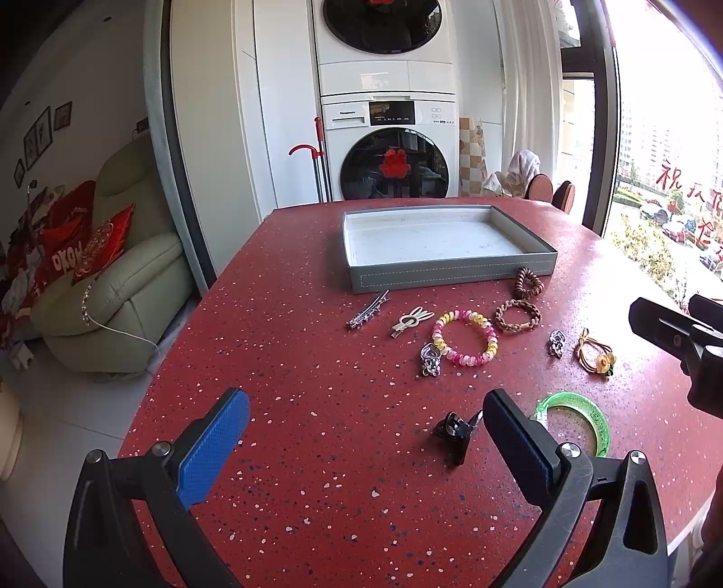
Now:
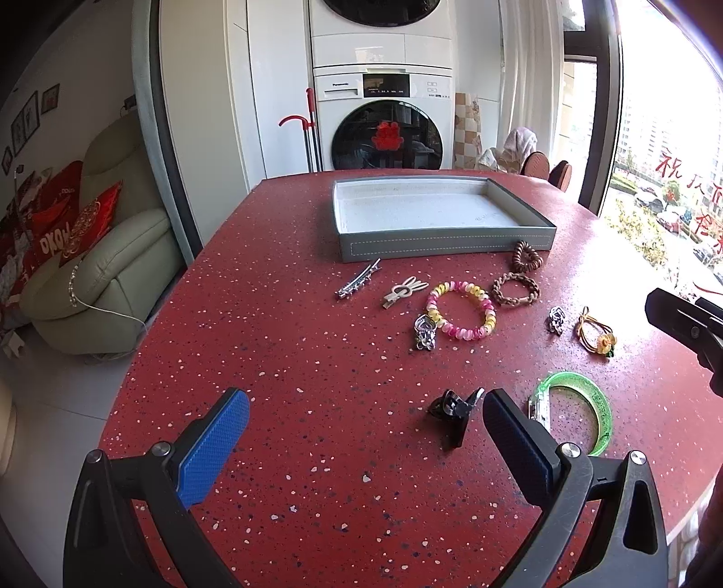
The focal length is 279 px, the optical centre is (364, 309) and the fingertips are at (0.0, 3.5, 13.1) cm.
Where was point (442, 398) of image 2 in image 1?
[445, 419]
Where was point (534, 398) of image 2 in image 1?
[533, 418]
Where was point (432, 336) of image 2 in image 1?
[437, 363]
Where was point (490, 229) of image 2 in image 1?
[493, 258]
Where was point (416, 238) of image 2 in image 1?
[422, 269]
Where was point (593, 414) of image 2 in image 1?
[592, 431]
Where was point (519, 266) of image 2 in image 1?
[521, 292]
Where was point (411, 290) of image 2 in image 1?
[418, 320]
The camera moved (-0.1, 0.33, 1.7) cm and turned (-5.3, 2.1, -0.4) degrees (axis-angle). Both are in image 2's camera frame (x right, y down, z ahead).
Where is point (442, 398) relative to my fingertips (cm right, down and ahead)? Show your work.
Same point in image 1: (445, 419)
Lens distortion: too large to triangulate
Depth by eye ≈ 15.6 cm
Right of the camera ≈ 4.7 cm
Down from the camera ≈ 5.3 cm
Offset = (right, down, depth) - fingertips = (4.7, 5.3, 15.6) - (0.0, 3.5, 13.1) = (4.7, 1.8, 2.5) cm
Would the fingertips close on that exact spot? no
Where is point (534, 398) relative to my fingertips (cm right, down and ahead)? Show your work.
Same point in image 1: (533, 418)
Lens distortion: too large to triangulate
Depth by eye ≈ 16.1 cm
Right of the camera ≈ 11.8 cm
Down from the camera ≈ 6.2 cm
Offset = (right, down, depth) - fingertips = (11.8, 6.2, 16.1) - (0.0, 3.5, 13.1) = (11.8, 2.7, 3.0) cm
Would the fingertips close on that exact spot? no
